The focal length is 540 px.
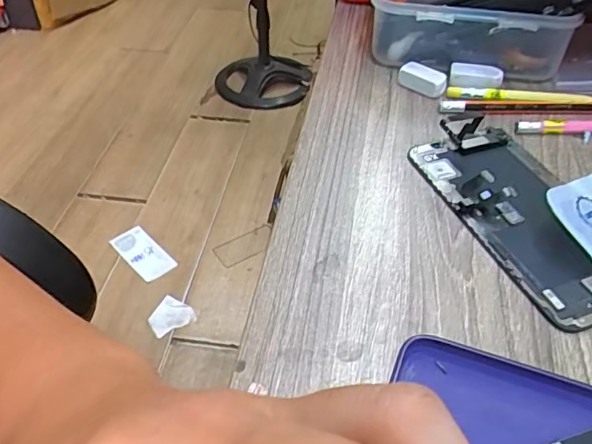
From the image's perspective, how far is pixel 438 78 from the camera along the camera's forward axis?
1.174 feet

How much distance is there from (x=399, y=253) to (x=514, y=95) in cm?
15.7

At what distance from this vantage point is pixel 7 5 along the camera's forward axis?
1.928 metres

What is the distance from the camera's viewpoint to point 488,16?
1.114 ft

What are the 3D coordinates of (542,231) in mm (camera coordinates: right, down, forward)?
(122, 5, 268)

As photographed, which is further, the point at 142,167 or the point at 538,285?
the point at 142,167

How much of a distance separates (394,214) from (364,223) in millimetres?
18

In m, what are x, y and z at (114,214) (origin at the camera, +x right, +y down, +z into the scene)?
(-0.463, -0.019, 1.383)

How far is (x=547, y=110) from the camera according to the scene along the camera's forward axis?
0.340 meters

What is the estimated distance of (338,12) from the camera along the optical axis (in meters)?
0.461

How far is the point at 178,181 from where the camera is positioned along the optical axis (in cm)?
146.1

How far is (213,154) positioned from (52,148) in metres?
0.493

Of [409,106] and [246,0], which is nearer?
[409,106]

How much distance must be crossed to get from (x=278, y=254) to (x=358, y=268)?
0.039m

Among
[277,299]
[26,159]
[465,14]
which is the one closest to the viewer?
[277,299]

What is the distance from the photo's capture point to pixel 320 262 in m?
0.259

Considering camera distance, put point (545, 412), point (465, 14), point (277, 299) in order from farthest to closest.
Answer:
1. point (465, 14)
2. point (277, 299)
3. point (545, 412)

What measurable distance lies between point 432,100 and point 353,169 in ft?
0.293

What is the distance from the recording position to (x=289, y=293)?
24.7 cm

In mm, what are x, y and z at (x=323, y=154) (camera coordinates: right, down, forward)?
(16, -39, 315)

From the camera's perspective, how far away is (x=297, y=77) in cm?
163.9

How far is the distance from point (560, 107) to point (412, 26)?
10.6cm

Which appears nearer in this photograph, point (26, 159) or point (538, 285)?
point (538, 285)
